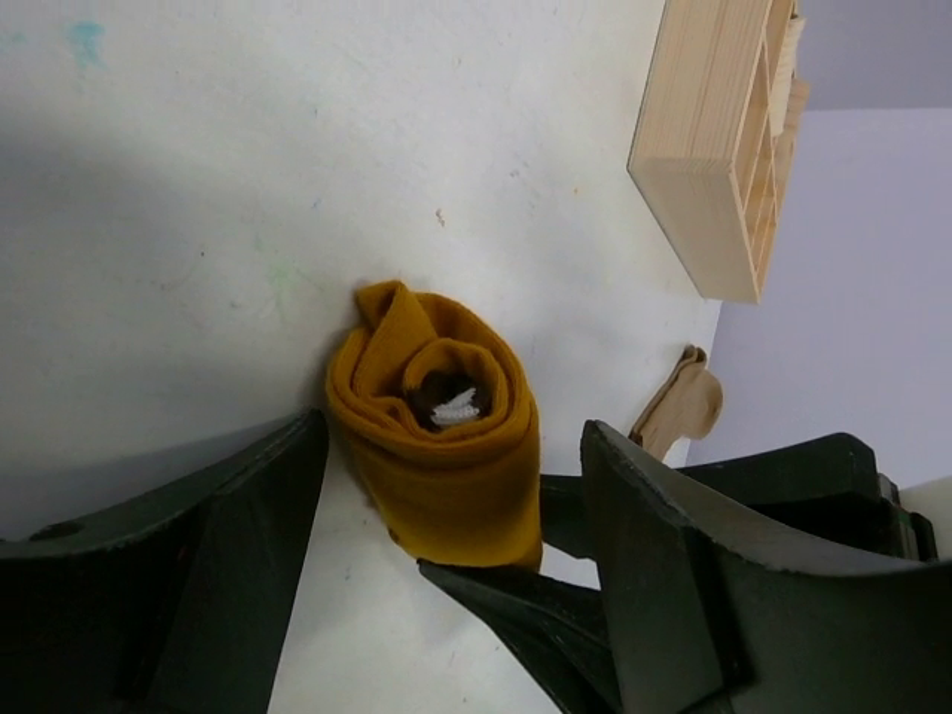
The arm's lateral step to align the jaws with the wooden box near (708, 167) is 12.4 cm to the right.
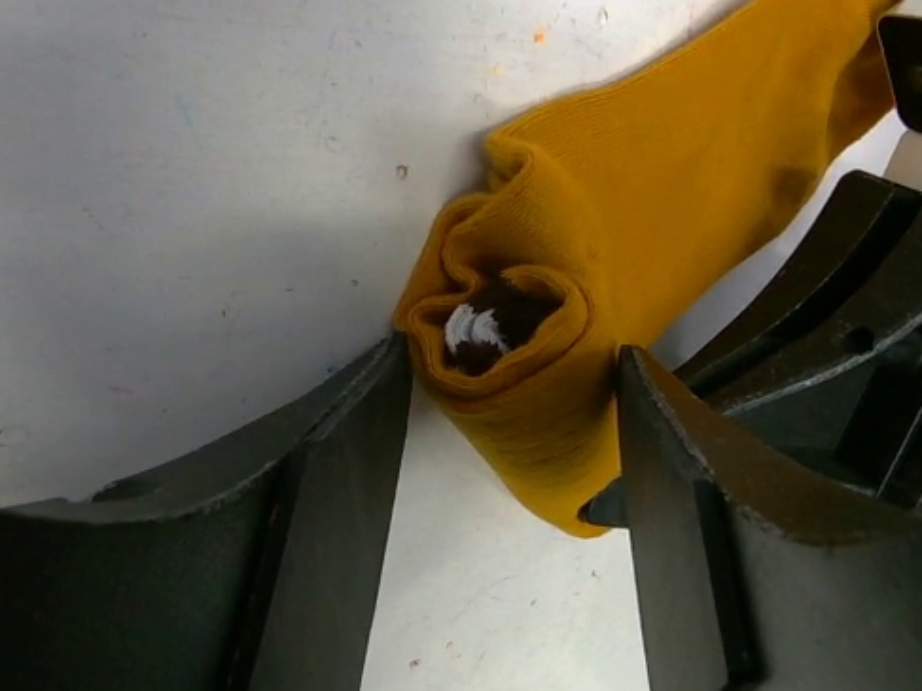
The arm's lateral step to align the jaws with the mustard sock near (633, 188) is 2.9 cm to the right.
